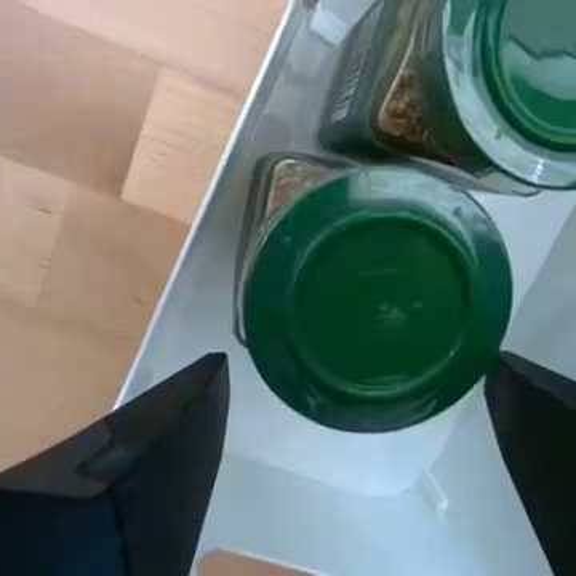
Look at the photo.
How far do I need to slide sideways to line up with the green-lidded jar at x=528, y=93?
2.2 centimeters to the right
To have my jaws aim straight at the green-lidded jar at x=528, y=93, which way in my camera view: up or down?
up
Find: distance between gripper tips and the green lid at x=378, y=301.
2.6 centimeters
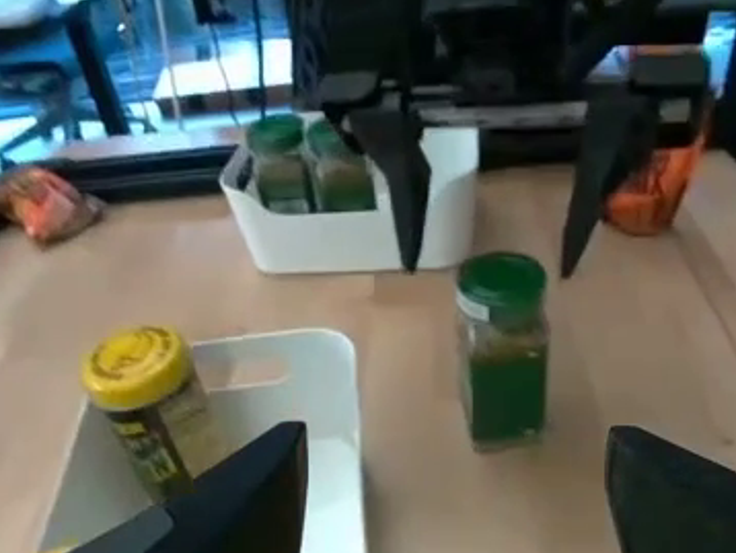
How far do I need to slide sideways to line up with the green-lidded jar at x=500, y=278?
4.8 centimeters to the right
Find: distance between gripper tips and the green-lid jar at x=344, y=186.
41.2 centimeters
